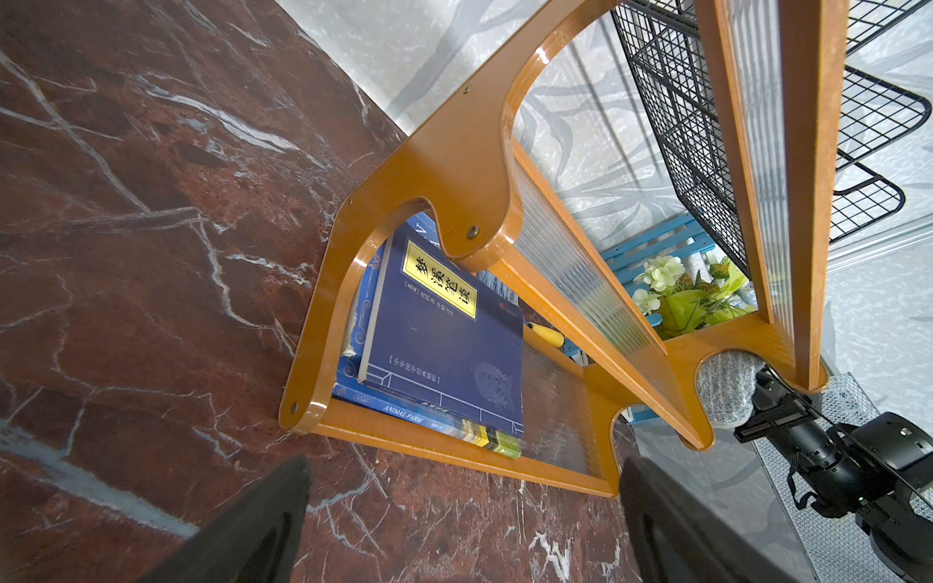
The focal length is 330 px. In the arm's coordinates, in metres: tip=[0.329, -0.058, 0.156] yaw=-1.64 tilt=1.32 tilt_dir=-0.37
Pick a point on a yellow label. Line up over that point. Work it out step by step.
Yellow label: at (423, 268)
Spot straight below the gripper: (248, 526)
Offset right in the picture: about 0.047 m
Offset up in the picture: about 0.172 m
Picture right, in the arm's axes = (cos(yaw), sin(yaw)) = (cos(-1.64), sin(-1.64)) = (-0.069, -0.998)
Picture up, in the arm's axes = (-sin(yaw), cos(yaw)) = (0.998, -0.069)
Move = offset right * picture right + offset up * picture up = 0.047 * (-0.069, -0.998) + 0.172 * (0.998, -0.069) = (0.168, -0.059) m
New position = tip + move = (0.329, -0.058) + (0.168, -0.059) = (0.497, -0.117) m
Length of the move = sqrt(0.168^2 + (-0.059)^2) = 0.178 m
Lined up to begin with (within 0.02 m)? 0.178 >= 0.02, so no
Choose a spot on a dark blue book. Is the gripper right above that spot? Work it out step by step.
Dark blue book: at (445, 345)
Spot straight below the gripper: (248, 526)
Offset right in the picture: about 0.086 m
Offset up in the picture: about 0.121 m
Picture right, in the arm's axes = (cos(yaw), sin(yaw)) = (cos(-1.64), sin(-1.64)) = (-0.069, -0.998)
Picture up, in the arm's axes = (-sin(yaw), cos(yaw)) = (0.998, -0.069)
Move = offset right * picture right + offset up * picture up = 0.086 * (-0.069, -0.998) + 0.121 * (0.998, -0.069) = (0.115, -0.094) m
New position = tip + move = (0.329, -0.058) + (0.115, -0.094) = (0.444, -0.152) m
Length of the move = sqrt(0.115^2 + (-0.094)^2) = 0.149 m
Lined up (within 0.02 m)? 0.149 >= 0.02, so no
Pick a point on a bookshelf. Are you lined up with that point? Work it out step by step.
Bookshelf: at (458, 173)
Spot straight below the gripper: (248, 526)
Offset right in the picture: about -0.011 m (measured parallel to the ground, though from here the point appears right of the landing spot)
Offset up in the picture: about 0.134 m
Picture right, in the arm's axes = (cos(yaw), sin(yaw)) = (cos(-1.64), sin(-1.64)) = (-0.069, -0.998)
Picture up, in the arm's axes = (-sin(yaw), cos(yaw)) = (0.998, -0.069)
Move = offset right * picture right + offset up * picture up = -0.011 * (-0.069, -0.998) + 0.134 * (0.998, -0.069) = (0.134, 0.002) m
New position = tip + move = (0.329, -0.058) + (0.134, 0.002) = (0.463, -0.056) m
Length of the move = sqrt(0.134^2 + 0.002^2) = 0.134 m
Lined up (within 0.02 m)? 0.134 >= 0.02, so no
